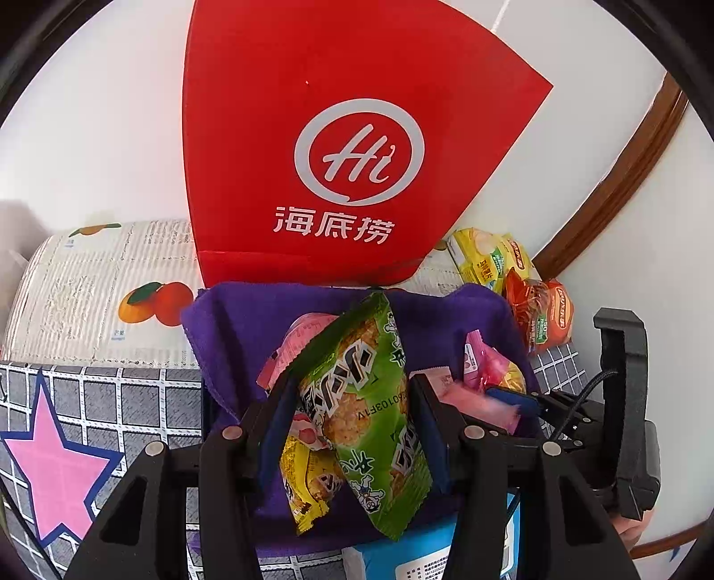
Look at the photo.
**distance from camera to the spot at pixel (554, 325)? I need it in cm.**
32.6

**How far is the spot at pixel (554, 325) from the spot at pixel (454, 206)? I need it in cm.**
26.9

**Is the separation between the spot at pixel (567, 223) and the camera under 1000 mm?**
yes

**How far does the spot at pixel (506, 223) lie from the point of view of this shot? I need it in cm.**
43.2

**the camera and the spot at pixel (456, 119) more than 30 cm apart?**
no

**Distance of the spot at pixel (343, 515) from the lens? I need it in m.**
0.167

